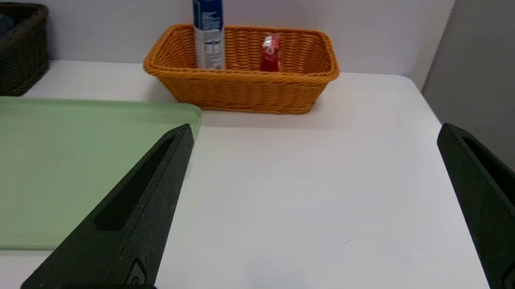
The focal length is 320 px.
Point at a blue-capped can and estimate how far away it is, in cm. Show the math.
Pixel: (202, 11)
Edges: (194, 20), (222, 20)
Size in pixels = 222 - 194 = 28 px
True size ≈ 4.4 cm
Depth = focal length * true size / size in pixels = 320 * 4.4 / 28 = 50.3 cm
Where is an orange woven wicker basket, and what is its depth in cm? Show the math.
Pixel: (239, 88)
Edges: (143, 64), (338, 73)
Size in pixels = sqrt((338 - 143)^2 + (73 - 64)^2) = 195 px
True size ≈ 28.2 cm
Depth = focal length * true size / size in pixels = 320 * 28.2 / 195 = 46.3 cm
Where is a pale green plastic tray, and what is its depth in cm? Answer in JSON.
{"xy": [55, 148], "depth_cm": 43.6}
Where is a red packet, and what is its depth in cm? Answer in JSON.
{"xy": [270, 43], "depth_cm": 50.2}
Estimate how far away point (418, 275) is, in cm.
33.1
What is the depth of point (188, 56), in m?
0.59
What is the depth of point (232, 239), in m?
0.35
